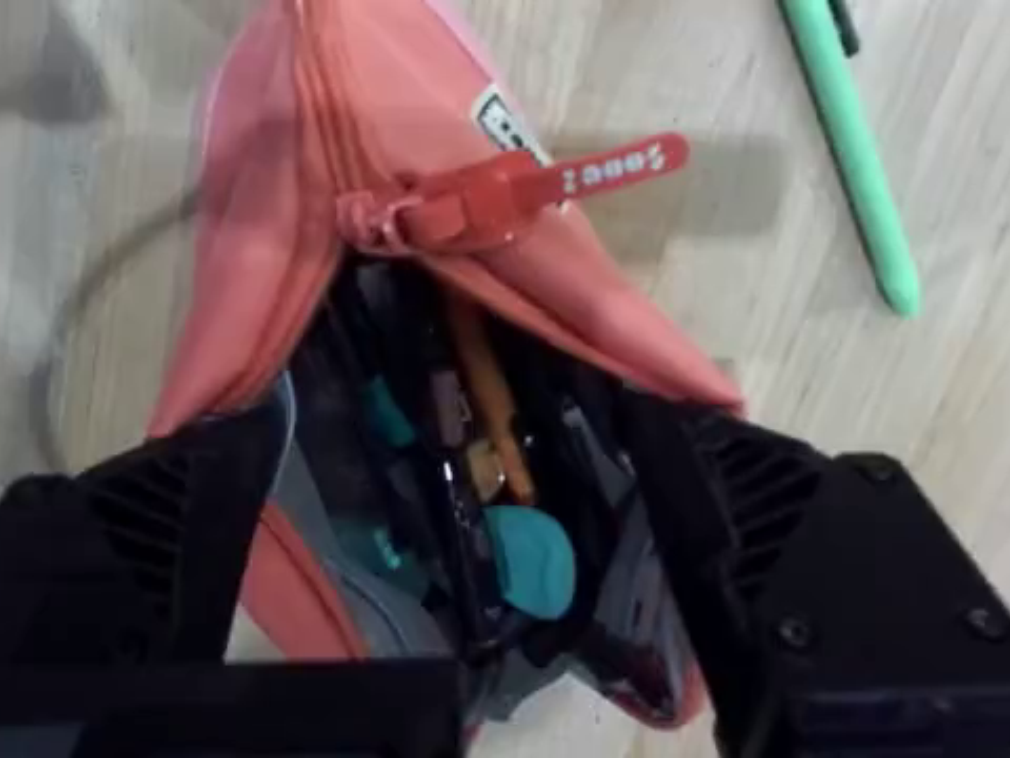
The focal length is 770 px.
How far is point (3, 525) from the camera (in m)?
0.129
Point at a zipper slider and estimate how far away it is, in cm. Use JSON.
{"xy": [459, 211], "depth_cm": 18.0}
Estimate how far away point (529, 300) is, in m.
0.186
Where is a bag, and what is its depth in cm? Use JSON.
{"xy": [365, 127], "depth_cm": 18.9}
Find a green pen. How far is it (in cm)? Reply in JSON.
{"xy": [819, 30], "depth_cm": 21.8}
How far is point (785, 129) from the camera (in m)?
0.234
